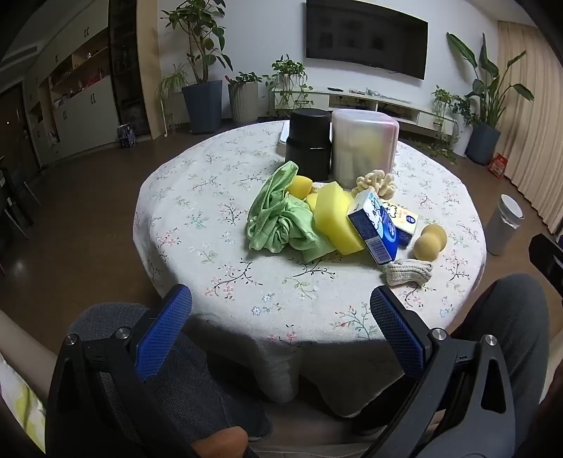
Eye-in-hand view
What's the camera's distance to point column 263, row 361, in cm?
18.4 cm
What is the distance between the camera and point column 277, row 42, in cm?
158.5 cm
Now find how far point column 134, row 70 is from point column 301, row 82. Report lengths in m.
1.810 m
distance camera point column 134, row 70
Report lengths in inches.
58.9 in
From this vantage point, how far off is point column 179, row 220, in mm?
288 mm
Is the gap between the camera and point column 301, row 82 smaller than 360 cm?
yes
